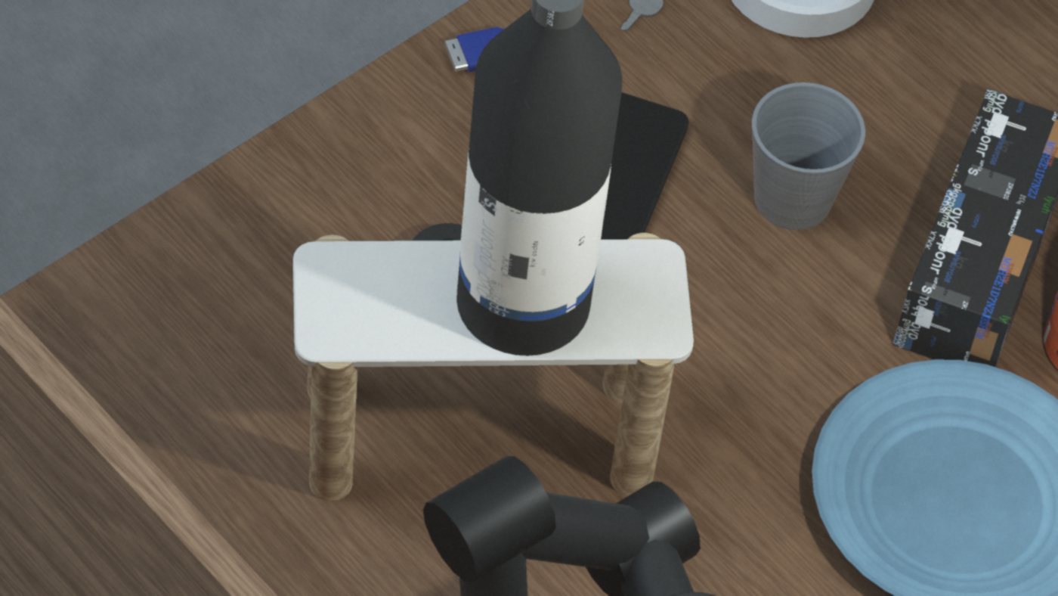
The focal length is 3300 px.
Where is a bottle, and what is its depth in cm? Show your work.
Pixel: (537, 179)
Opposite edges: (467, 170), (607, 182)
Size in pixels = sqrt((607 - 467)^2 + (182 - 170)^2) = 141 px
Actual size: about 8.6 cm
Distance from the camera = focal length * actual size / size in pixels = 3300 * 8.6 / 141 = 201.3 cm
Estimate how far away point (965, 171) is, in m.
2.35
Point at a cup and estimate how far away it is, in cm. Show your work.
Pixel: (802, 152)
Opposite edges: (808, 83), (808, 228)
Size in pixels = 228 - 83 = 145 px
Actual size: about 10.5 cm
Distance from the camera = focal length * actual size / size in pixels = 3300 * 10.5 / 145 = 239.0 cm
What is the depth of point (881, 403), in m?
2.30
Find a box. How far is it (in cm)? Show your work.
Pixel: (985, 235)
Opposite edges: (940, 359), (1034, 105)
Size in pixels = sqrt((1034 - 940)^2 + (359 - 105)^2) = 271 px
Actual size: about 20.6 cm
Distance from the camera = focal length * actual size / size in pixels = 3300 * 20.6 / 271 = 250.8 cm
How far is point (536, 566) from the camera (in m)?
2.23
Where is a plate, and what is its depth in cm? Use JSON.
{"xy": [944, 481], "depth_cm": 228.3}
